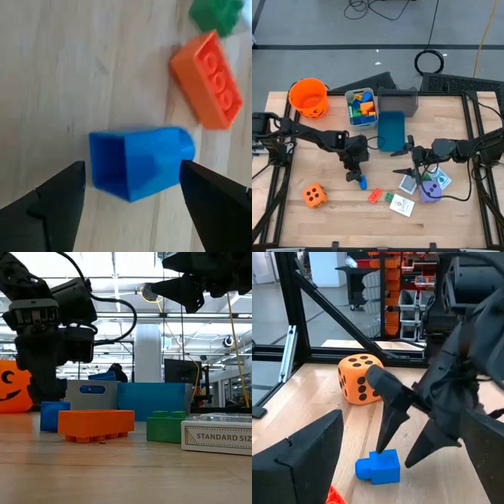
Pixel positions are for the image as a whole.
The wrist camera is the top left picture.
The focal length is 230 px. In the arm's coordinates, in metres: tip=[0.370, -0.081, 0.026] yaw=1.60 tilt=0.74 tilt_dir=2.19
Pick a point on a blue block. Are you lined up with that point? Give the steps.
Blue block: at (140, 166)
Going straight down, the gripper lands at: (131, 167)
Error right in the image ≈ 0.002 m
Error up in the image ≈ 0.001 m
Image right, in the arm's axes = (cos(yaw), sin(yaw)) = (cos(1.60), sin(1.60)) = (-0.029, 1.000)
Image up, in the arm's axes = (-sin(yaw), cos(yaw)) = (-1.000, -0.029)
Move = error right * image right + error up * image up = 0.002 * (-0.029, 1.000) + 0.001 * (-1.000, -0.029) = (-0.001, 0.002) m
Target = tip + move = (0.370, -0.081) + (-0.001, 0.002) = (0.369, -0.079) m
Distance to move = sqrt((-0.001)^2 + 0.002^2) = 0.002 m
Lined up (within 0.02 m)? 0.002 < 0.02, so yes
